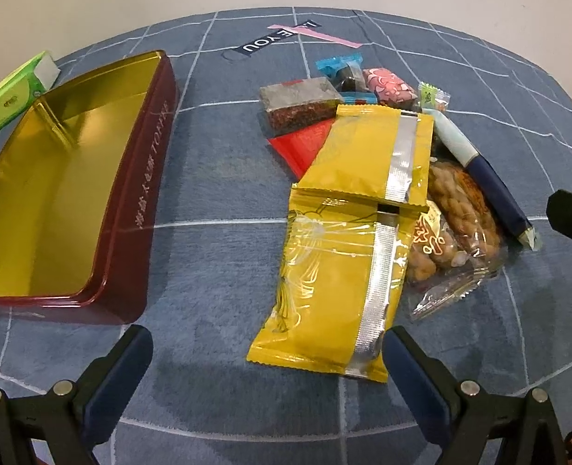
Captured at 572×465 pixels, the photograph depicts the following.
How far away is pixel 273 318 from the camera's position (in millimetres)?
142

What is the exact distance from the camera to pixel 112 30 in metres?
0.37

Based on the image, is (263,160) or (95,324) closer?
(95,324)

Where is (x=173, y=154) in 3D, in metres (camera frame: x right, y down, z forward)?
(-0.089, -0.063, 0.209)

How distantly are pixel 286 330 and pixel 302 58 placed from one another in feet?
0.93

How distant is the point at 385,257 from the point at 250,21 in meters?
0.40

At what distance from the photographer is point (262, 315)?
0.493 feet

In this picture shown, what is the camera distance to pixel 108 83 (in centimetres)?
22.8

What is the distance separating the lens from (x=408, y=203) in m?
0.14

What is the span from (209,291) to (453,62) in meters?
0.42

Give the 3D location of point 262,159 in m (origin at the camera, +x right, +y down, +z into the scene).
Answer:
(-0.017, -0.053, 0.203)

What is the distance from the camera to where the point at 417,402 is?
0.239 ft

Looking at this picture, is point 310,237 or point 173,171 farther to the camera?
point 173,171

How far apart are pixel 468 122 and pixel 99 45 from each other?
0.60 meters

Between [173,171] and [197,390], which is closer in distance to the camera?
[197,390]

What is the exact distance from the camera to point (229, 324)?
0.15 metres

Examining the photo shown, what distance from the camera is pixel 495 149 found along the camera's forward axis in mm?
215

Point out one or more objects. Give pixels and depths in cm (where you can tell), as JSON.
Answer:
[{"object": "dark-red tin", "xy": [131, 210], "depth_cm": 14.6}, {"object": "red packet", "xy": [299, 144], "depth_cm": 19.4}, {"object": "green tissue pack", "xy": [21, 93]}, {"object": "dark bar", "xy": [299, 107], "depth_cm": 19.7}]
